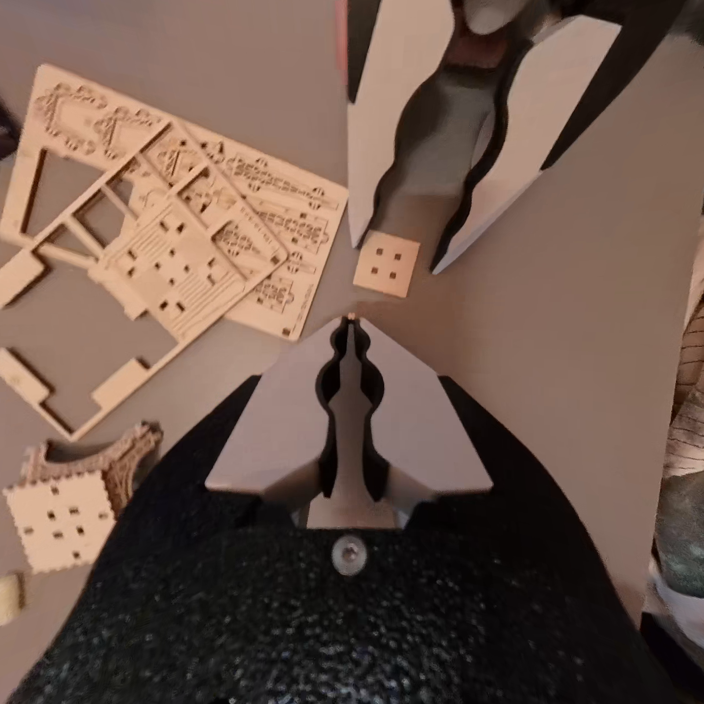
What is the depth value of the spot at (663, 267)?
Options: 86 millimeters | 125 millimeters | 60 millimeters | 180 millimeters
180 millimeters
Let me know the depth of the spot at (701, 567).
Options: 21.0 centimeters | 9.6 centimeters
21.0 centimeters
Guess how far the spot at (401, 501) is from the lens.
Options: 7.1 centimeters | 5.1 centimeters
7.1 centimeters
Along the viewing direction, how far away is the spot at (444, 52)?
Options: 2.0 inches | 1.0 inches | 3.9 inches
3.9 inches
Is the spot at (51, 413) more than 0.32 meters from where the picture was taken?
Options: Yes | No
No
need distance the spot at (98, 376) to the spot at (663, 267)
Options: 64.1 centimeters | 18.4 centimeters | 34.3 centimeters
34.3 centimeters
